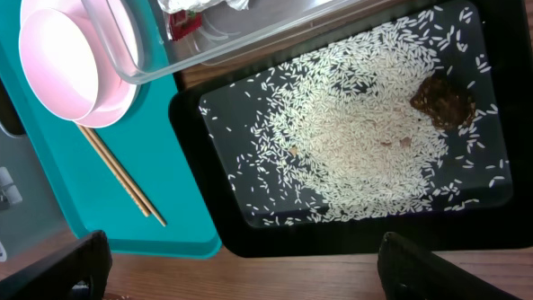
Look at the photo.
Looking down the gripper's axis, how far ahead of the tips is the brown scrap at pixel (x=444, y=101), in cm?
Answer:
12.8
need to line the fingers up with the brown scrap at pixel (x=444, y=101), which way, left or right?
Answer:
right
